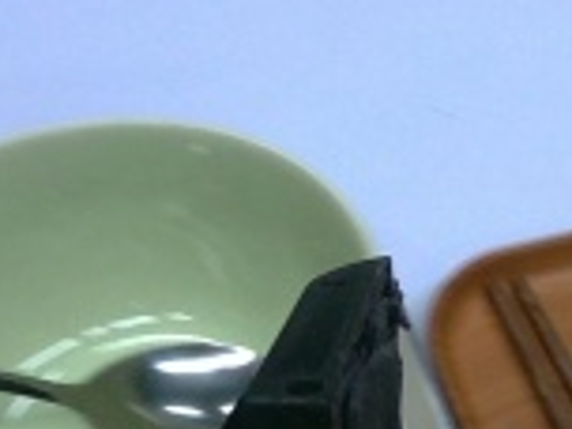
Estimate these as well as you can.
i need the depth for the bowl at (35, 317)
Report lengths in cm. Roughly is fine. 23 centimetres.
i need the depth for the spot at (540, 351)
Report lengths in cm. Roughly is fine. 23 centimetres.
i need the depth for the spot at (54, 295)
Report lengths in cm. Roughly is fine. 23 centimetres.
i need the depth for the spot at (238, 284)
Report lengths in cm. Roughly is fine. 23 centimetres.
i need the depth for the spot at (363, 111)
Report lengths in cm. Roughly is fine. 32 centimetres.
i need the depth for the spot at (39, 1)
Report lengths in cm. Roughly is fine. 38 centimetres.
